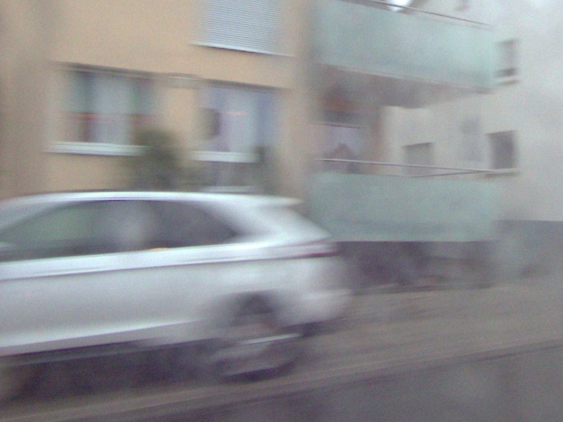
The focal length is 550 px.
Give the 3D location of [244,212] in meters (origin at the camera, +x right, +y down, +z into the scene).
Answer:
(-0.32, 0.02, 5.23)

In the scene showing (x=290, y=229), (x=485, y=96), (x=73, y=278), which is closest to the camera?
(x=73, y=278)

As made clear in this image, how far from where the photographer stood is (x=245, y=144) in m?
9.06

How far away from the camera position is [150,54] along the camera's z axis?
30.3ft

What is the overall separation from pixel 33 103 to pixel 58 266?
196 inches

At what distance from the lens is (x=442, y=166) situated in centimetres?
1853

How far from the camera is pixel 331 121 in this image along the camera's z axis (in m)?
11.8

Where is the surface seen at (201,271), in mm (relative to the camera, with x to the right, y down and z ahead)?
(-665, 503, 4949)

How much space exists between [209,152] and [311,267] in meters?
4.85

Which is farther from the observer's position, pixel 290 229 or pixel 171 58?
pixel 171 58

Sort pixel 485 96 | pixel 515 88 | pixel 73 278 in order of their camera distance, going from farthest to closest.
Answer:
pixel 485 96
pixel 515 88
pixel 73 278

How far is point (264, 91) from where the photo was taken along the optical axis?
32.5ft

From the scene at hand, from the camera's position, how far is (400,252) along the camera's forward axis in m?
10.4

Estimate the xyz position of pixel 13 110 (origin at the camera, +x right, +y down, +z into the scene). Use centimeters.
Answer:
(-379, -141, 876)

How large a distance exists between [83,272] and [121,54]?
17.5 feet

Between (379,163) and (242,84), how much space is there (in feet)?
12.0

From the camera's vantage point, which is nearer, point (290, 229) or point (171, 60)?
point (290, 229)

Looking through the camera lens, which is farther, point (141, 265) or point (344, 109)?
point (344, 109)

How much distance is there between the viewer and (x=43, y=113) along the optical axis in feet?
29.1

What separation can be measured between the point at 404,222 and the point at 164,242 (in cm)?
572

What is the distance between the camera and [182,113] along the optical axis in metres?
9.38

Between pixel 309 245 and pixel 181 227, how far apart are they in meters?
1.20

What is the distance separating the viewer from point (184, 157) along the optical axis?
29.8ft
